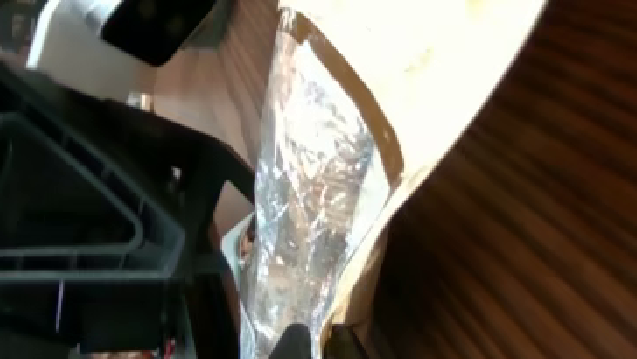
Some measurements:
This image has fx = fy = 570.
depth offset the spot at pixel (298, 172) relative to the spot at pixel (620, 83):
2.9 centimeters
depth excess of the spot at pixel (74, 293) over the spot at pixel (604, 63):
24.2 centimeters
the spot at pixel (567, 21) z-depth:
12.5 centimeters
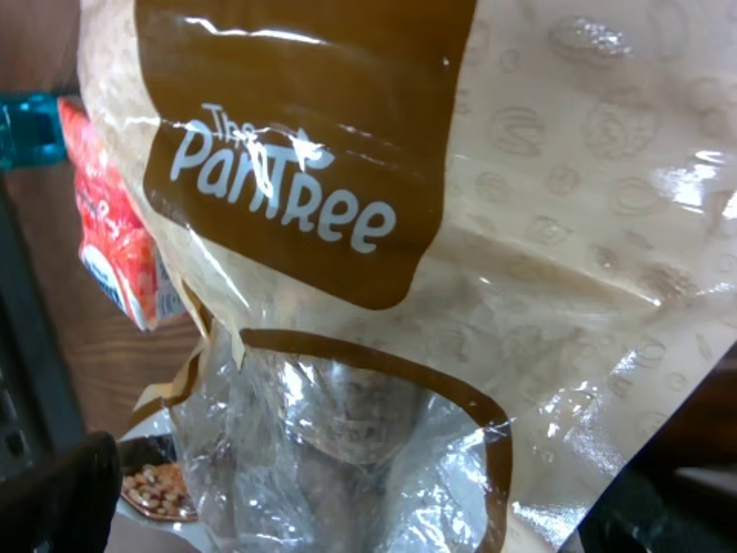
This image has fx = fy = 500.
the spot at pixel (407, 154) z-depth:
7.9 centimeters
